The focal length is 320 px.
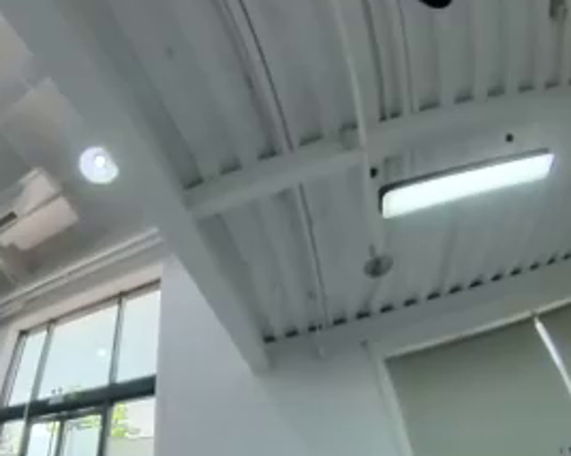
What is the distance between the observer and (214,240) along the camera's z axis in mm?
2149

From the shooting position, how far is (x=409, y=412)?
8.800 feet

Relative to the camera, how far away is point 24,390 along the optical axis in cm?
339.7

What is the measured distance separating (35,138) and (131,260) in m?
2.43

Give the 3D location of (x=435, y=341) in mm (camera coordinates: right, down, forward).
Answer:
(1479, 986, 3061)

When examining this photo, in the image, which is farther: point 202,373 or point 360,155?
point 202,373

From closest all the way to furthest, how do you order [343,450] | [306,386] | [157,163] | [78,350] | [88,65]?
1. [88,65]
2. [157,163]
3. [343,450]
4. [306,386]
5. [78,350]

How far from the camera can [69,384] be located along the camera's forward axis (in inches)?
135.54

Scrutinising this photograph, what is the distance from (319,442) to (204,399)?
122.8 cm

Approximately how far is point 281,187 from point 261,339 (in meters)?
1.70

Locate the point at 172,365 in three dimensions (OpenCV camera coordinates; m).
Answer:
(-1.217, 1.507, 3.239)

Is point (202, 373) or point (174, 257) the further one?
point (174, 257)

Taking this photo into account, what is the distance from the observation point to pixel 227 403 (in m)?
2.84

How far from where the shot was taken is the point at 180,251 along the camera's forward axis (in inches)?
75.19

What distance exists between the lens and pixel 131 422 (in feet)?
9.73

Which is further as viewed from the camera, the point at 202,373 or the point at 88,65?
the point at 202,373

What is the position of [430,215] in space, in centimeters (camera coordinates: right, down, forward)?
(107.6, -12.6, 254.8)

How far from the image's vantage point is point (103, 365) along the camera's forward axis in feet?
11.92

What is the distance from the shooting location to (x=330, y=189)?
86.75 inches

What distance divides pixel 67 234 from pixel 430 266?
5.34m

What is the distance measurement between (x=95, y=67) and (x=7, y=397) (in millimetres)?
5250

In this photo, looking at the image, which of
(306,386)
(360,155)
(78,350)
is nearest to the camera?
(360,155)

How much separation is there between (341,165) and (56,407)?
171.37 inches
